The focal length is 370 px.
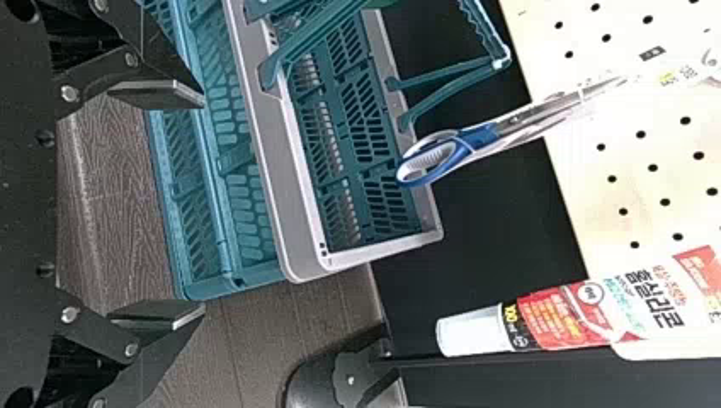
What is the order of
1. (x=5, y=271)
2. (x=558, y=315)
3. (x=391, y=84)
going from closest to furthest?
(x=5, y=271) → (x=558, y=315) → (x=391, y=84)

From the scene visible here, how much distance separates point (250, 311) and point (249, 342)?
0.03m

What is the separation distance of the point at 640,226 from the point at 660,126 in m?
0.08

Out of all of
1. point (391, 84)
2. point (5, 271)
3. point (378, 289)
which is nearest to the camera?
point (5, 271)

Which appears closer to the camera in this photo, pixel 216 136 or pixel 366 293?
pixel 216 136

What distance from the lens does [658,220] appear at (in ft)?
0.96

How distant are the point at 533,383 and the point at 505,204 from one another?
0.20 m

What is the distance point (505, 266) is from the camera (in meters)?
0.41

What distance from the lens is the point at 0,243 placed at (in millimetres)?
66

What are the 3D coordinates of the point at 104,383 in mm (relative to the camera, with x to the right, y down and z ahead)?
(-68, 47, 95)

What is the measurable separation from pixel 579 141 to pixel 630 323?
15.9 centimetres

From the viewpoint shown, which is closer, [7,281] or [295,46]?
[7,281]

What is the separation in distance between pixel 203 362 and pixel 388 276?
0.816 feet

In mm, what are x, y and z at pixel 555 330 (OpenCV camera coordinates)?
(128, 87, 249)

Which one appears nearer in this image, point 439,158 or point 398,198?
point 439,158

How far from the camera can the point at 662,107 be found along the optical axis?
0.29 metres

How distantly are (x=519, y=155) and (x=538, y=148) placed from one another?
0.78 inches

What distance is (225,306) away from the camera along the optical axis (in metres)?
0.39

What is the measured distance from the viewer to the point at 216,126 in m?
0.33

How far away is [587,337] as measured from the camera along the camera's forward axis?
0.24 metres

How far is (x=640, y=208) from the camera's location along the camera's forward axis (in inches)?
11.80

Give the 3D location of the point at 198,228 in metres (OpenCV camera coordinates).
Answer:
(-0.155, 0.024, 0.339)

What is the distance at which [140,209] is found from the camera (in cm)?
35.8
